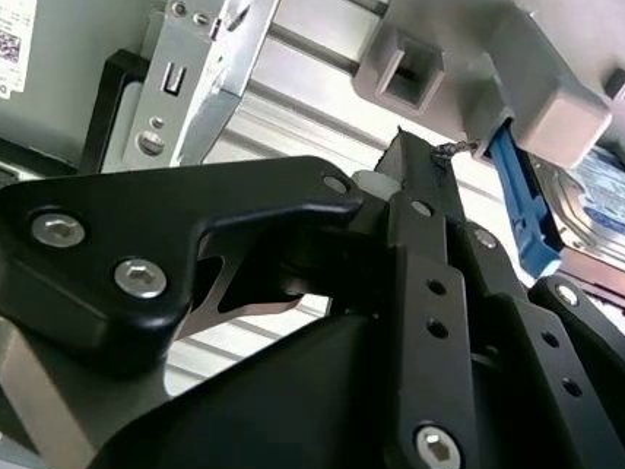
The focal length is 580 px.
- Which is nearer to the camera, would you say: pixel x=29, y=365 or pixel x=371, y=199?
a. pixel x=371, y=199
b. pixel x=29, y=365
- b
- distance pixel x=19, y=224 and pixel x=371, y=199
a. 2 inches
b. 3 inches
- b
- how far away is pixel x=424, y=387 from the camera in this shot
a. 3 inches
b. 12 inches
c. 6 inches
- a
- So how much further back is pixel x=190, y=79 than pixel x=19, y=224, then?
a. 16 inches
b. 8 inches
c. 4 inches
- c
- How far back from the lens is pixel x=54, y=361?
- 3 inches
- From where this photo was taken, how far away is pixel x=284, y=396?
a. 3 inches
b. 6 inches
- a
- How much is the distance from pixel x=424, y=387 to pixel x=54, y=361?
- 2 inches
